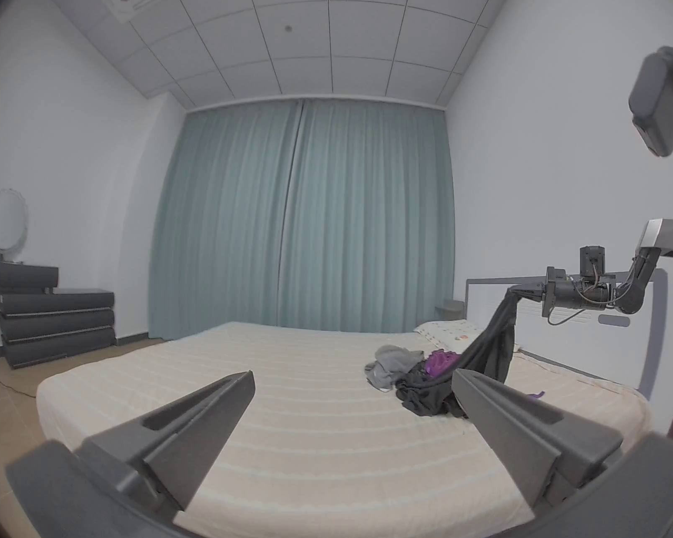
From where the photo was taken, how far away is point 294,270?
1.999 m

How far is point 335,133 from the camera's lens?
6.830 ft

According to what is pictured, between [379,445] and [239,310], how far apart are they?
188.8 cm

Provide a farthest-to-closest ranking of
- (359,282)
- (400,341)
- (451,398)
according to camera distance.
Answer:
(359,282)
(400,341)
(451,398)

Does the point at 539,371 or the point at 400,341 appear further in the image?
the point at 400,341

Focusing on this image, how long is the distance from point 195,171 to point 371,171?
1989mm

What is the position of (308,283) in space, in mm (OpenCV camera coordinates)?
(-263, 132, 1988)

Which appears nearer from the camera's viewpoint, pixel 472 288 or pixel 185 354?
pixel 185 354

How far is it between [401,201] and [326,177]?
2.548 ft

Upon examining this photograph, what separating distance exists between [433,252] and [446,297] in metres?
0.466

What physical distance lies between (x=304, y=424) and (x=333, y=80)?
2797 mm

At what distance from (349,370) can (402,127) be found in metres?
2.428

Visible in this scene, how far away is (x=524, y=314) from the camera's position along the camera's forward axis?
0.952 metres

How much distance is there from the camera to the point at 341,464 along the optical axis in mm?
357

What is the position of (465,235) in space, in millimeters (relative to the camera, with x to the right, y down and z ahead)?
(1172, -308, 1758)

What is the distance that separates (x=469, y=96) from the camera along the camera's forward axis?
4.816 ft

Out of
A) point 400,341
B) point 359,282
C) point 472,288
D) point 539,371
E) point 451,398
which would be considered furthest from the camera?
point 359,282

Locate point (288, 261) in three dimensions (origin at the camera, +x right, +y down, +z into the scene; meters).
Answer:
(-0.446, -0.069, 2.006)

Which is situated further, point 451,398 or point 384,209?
point 384,209

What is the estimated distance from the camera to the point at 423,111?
207.0 cm

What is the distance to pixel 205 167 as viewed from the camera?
2.123 metres

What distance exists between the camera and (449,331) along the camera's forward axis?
1.235m

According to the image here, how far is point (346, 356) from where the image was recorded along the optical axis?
1061 millimetres
